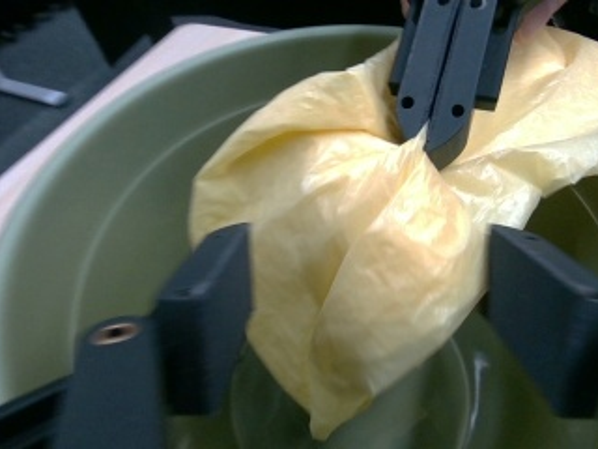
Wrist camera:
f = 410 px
Operator: Depth ordering question: the surface at (350, 43) in front of the bag near (376, 232) relative to the camera?
Robot: No.
Operator: Any idea how far the surface at (167, 38) is from the bag near (376, 232)? No need to be exact.
Robot: Approximately 625 mm.
Operator: The surface at (167, 38) or the surface at (436, 249), farther from camera?
Robot: That's the surface at (167, 38).
